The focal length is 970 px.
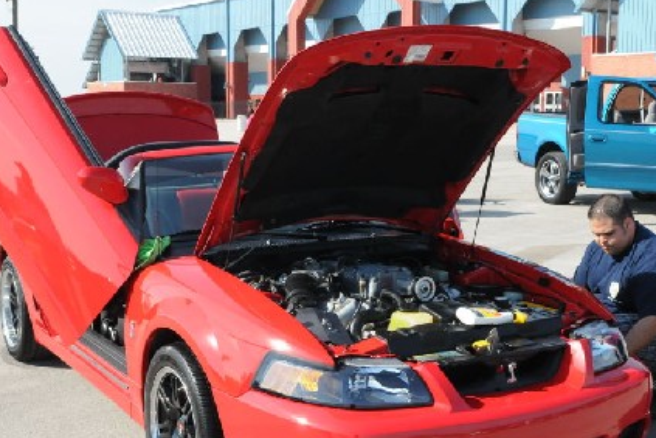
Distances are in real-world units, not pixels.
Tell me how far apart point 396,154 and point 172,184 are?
1.14 m

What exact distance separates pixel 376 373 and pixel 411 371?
0.46ft

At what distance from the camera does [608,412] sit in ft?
12.2

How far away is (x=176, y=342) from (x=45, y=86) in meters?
1.73

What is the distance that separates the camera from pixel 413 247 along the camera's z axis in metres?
5.11

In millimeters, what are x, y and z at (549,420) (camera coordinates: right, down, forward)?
(804, 727, 3488)

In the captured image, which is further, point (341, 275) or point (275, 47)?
point (275, 47)

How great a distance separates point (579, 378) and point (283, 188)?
1.72 metres

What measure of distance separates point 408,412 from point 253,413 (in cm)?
55

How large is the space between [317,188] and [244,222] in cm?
46

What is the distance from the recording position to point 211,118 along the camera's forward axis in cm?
699

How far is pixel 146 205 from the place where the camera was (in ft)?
15.4

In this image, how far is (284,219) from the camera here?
16.1 feet

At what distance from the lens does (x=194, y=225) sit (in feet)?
15.6

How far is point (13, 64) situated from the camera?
5162mm

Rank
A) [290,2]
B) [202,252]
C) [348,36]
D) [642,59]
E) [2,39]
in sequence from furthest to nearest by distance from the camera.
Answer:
[290,2]
[642,59]
[2,39]
[202,252]
[348,36]

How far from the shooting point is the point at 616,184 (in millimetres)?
13292

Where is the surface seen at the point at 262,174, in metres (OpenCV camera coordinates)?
(-0.30, -0.20, 4.47)

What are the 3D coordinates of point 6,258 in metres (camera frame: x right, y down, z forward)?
(-2.09, 0.26, 6.33)

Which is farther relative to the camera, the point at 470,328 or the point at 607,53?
the point at 607,53

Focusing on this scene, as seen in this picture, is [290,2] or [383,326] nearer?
[383,326]

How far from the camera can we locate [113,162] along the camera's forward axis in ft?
16.9

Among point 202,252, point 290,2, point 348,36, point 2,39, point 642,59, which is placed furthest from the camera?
point 290,2
